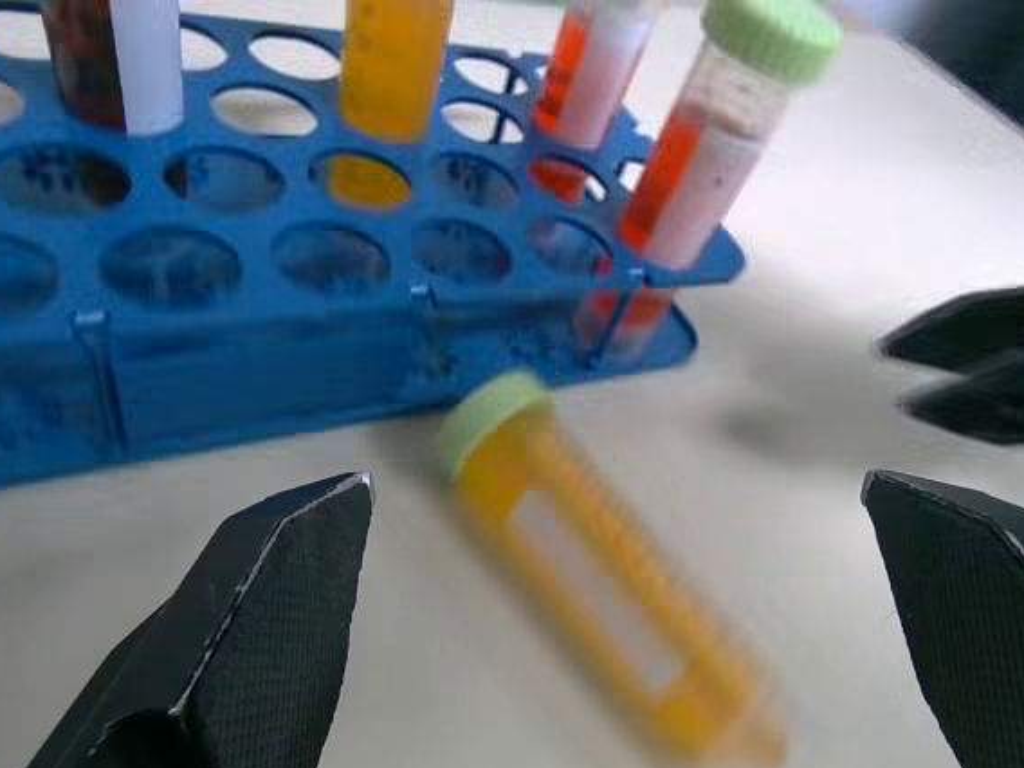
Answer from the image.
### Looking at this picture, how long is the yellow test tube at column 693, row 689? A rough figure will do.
12 centimeters.

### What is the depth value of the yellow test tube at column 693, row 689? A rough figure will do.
17 centimeters.

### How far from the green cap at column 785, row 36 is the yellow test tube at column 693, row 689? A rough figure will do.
16 centimeters.

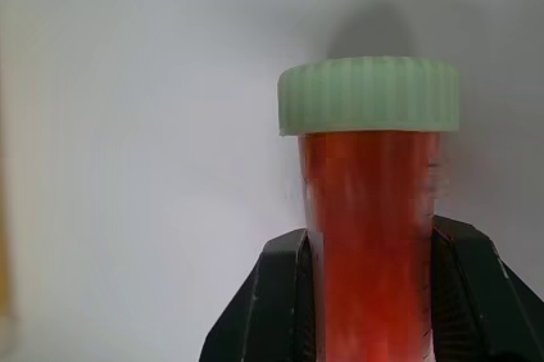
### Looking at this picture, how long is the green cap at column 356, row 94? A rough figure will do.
3 centimeters.

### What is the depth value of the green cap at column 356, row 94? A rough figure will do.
8 centimeters.

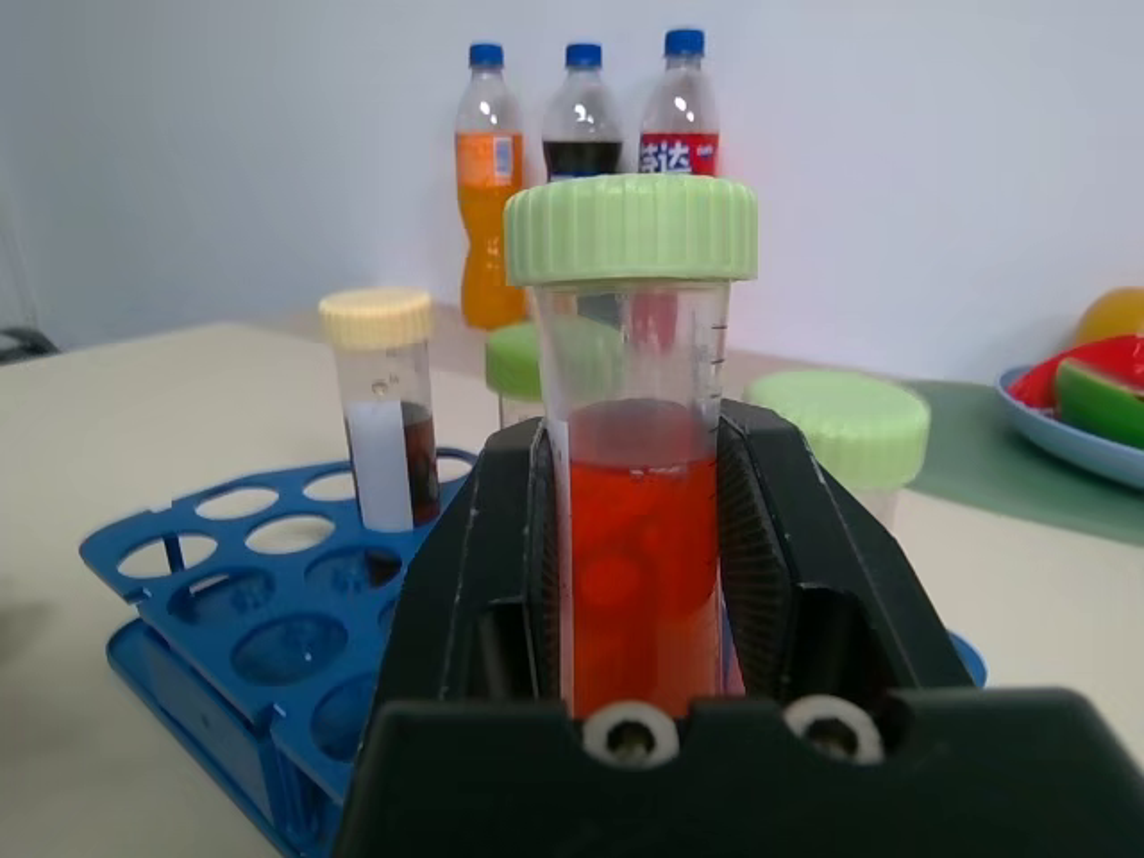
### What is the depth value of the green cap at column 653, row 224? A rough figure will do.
8 centimeters.

